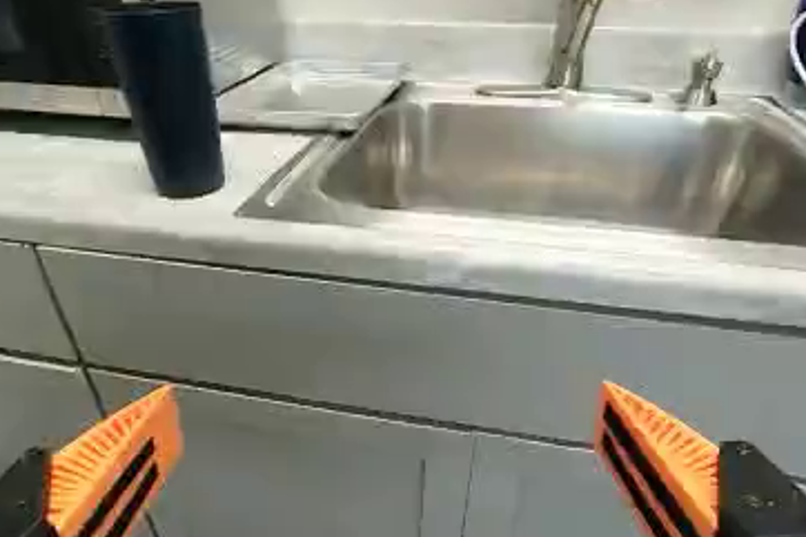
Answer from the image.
After spinning the image a full circle, would the dark tumbler lie left or right of centre? Answer: left
If the image were rotated a full 360 degrees, which side would the dark tumbler be on, right or left? Answer: left
